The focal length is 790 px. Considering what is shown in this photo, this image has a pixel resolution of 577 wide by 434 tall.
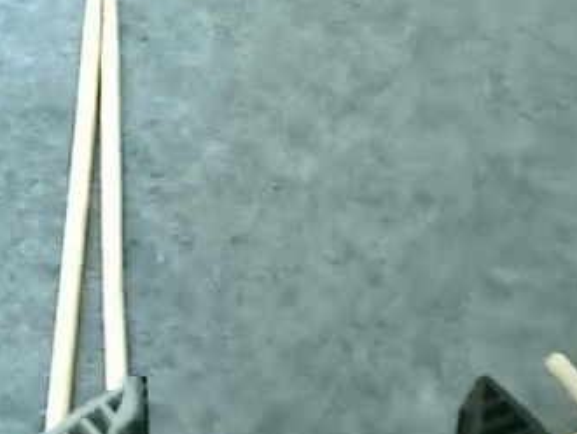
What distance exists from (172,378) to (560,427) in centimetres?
9.6

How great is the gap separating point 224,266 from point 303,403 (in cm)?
3.8

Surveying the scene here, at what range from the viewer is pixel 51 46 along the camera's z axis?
0.20m

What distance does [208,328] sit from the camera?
191mm

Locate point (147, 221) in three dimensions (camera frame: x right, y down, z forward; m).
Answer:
(-0.035, 0.001, 0.195)

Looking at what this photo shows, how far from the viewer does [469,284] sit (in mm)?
203

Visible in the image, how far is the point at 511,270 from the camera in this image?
206 millimetres

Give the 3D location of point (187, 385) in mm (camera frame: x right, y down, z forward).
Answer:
(-24, 40, 187)

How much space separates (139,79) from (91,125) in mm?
17

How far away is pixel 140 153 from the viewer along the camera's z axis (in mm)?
198

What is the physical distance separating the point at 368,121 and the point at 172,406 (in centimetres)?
8.7

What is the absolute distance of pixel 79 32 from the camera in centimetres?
19.9

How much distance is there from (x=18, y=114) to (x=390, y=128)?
9.4cm

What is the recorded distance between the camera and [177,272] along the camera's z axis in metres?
0.19

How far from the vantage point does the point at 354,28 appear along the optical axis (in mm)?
212

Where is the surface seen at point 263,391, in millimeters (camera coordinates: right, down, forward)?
(-6, 42, 189)

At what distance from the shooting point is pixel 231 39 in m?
0.21
